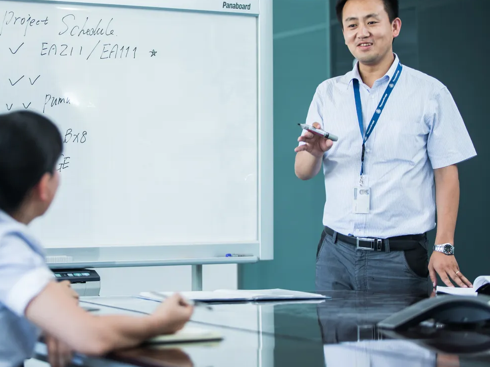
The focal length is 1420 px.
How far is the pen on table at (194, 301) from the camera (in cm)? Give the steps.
Opposite edges: (151, 294), (210, 305)
True size ≈ 11.6 cm
Size in pixels = √((210 - 151)² + (305 - 294)²) = 60 px
Depth = focal length × true size / size in pixels = 1420 × 11.6 / 60 = 274.5 cm
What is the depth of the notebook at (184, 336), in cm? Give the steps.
Opposite edges: (146, 341), (222, 337)
True size ≈ 14.7 cm
Size in pixels = √((222 - 146)² + (341 - 337)²) = 76 px
Depth = focal length × true size / size in pixels = 1420 × 14.7 / 76 = 274.7 cm
